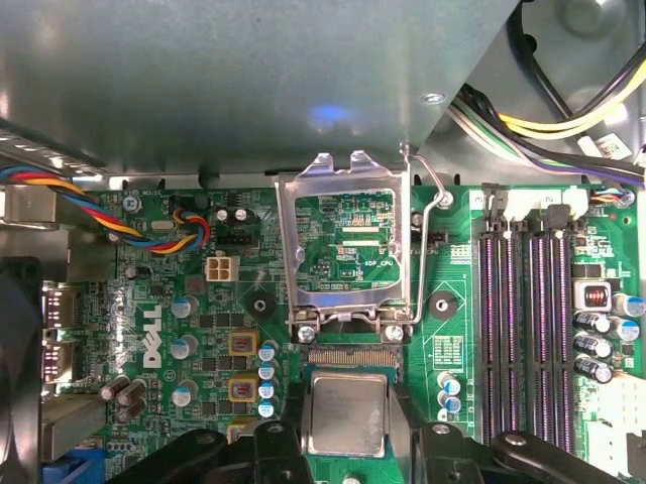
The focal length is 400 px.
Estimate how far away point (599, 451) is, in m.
0.154
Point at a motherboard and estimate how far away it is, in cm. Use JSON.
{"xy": [459, 344], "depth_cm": 16.2}
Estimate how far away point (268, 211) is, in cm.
16.8
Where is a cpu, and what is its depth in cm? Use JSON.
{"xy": [348, 411], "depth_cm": 15.6}
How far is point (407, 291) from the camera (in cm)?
15.4
